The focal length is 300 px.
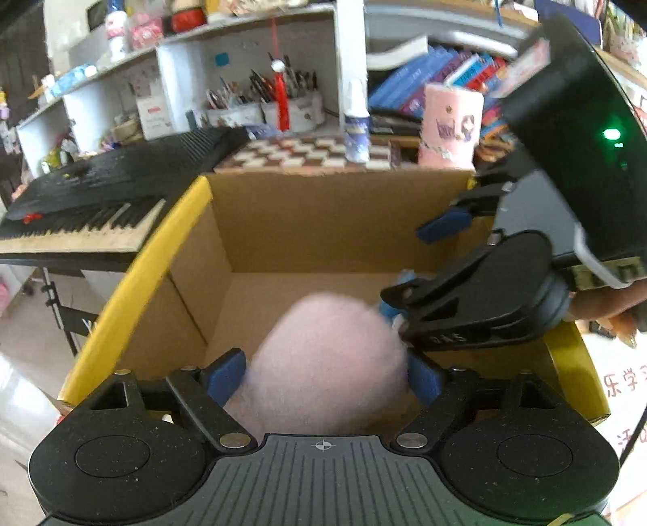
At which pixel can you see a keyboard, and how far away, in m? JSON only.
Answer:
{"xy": [105, 190], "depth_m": 0.464}

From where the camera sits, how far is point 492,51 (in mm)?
375

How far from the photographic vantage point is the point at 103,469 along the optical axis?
0.133ft

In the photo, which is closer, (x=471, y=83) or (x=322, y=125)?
(x=471, y=83)

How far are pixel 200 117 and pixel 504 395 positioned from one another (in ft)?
2.583

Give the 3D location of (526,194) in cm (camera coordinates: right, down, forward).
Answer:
(9.8, -4.1, 11.9)

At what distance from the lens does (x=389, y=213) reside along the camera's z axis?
9.79 inches

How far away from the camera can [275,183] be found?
0.783ft

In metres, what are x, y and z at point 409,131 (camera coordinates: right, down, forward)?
(0.156, -0.272, 0.496)

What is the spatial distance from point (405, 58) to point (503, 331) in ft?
1.700

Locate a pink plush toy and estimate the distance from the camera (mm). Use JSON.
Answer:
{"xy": [324, 364], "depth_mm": 115}

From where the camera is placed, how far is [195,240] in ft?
0.732

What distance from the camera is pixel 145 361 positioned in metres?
0.153

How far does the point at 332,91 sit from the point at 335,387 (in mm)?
733

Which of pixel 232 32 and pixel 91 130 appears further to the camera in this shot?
pixel 91 130

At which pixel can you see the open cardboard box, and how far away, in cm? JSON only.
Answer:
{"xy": [340, 219], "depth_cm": 25.7}

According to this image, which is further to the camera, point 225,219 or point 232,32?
point 232,32

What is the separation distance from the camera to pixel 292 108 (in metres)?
0.586

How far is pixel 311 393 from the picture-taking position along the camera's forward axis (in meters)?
0.111

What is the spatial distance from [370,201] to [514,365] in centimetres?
16.7
